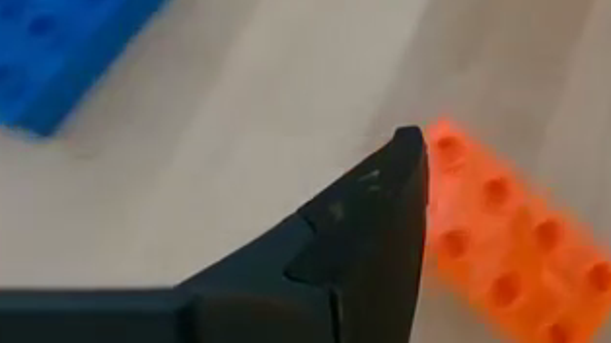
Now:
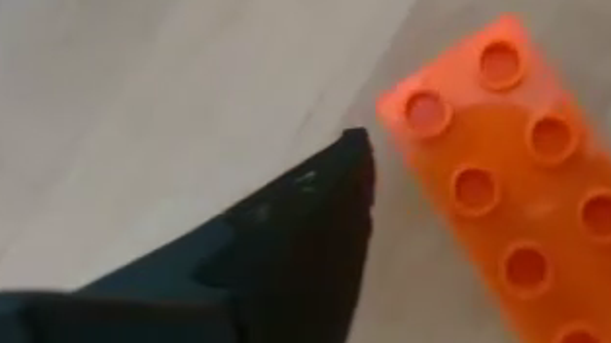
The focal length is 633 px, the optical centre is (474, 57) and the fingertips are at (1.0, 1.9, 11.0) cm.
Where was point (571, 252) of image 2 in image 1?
[533, 267]
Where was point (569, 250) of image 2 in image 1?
[532, 266]
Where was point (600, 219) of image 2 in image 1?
[549, 238]
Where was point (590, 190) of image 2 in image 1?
[537, 219]
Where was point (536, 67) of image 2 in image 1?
[476, 148]
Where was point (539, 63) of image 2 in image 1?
[478, 145]
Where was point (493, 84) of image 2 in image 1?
[448, 165]
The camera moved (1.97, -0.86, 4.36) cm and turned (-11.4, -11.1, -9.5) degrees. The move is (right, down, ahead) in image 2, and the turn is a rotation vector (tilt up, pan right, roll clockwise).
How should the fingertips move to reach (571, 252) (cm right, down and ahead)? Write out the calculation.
Same point in image 1: (533, 267)
Lens distortion: small
Corrected for the turn = (533, 267) rotated by (11.4, 11.1, 9.5) degrees = (629, 156)
Parallax in y = 156 - 252 = -96 px
Pixels from centre = 156 - 57 = 99 px
Depth = (focal length * move down - pixels from centre * move ahead) / parallax = (633 * (-0.86) - 99 * 4.36) / (-96) = (-544.38 - 431.64) / (-96) = -976.02 / (-96) = 10.2 cm
Right of the camera = (x - centre x) * depth / focal length = (571 - 474) * 10.2 / 633 = 1.6 cm
Down from the camera = (y - centre y) * depth / focal length = (252 - 57) * 10.2 / 633 = 3.1 cm
From the fingertips = (right, down, depth) - fingertips = (1.6, 3.1, 10.2) - (1.0, 1.9, 11.0) = (0.6, 1.2, -0.8) cm
Would the fingertips close on that exact spot? yes
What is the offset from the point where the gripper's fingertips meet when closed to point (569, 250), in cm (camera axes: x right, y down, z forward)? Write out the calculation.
Same point in image 1: (532, 266)
Lens distortion: small
Corrected for the turn = (532, 266) rotated by (11.4, 11.1, 9.5) degrees = (629, 154)
Parallax in y = 154 - 250 = -96 px
Pixels from centre = 154 - 57 = 97 px
Depth = (focal length * move down - pixels from centre * move ahead) / parallax = (633 * (-0.86) - 97 * 4.36) / (-96) = (-544.38 - 422.92) / (-96) = -967.3 / (-96) = 10.1 cm
Right of the camera = (x - centre x) * depth / focal length = (569 - 474) * 10.1 / 633 = 1.5 cm
Down from the camera = (y - centre y) * depth / focal length = (250 - 57) * 10.1 / 633 = 3.1 cm
From the fingertips = (right, down, depth) - fingertips = (1.5, 3.1, 10.1) - (1.0, 1.9, 11.0) = (0.5, 1.2, -0.9) cm
Would the fingertips close on that exact spot? yes
